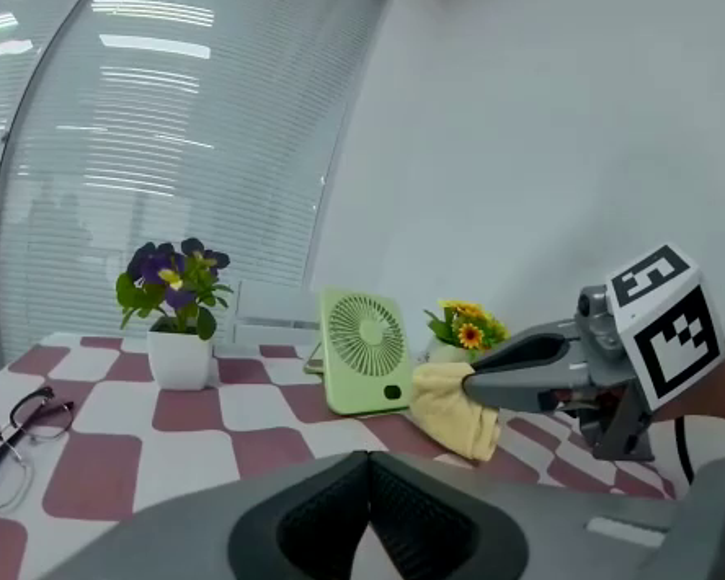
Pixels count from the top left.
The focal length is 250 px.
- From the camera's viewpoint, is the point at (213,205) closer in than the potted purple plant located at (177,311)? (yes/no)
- No
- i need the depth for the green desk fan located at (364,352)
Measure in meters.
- 0.290 meters
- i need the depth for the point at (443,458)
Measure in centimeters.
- 19.8 centimeters
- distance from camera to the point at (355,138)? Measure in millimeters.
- 802 millimeters
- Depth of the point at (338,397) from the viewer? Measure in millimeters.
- 244 millimeters
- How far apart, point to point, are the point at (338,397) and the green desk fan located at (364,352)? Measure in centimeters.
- 6.7 centimeters
